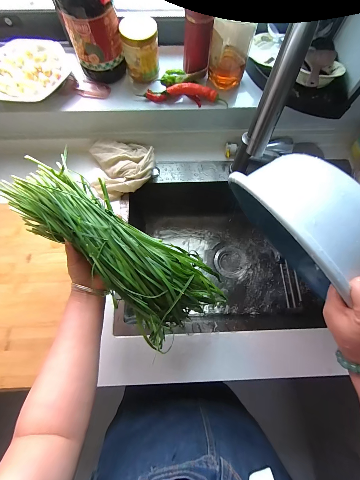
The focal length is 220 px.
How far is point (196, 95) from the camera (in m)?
0.52
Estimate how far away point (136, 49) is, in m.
0.49
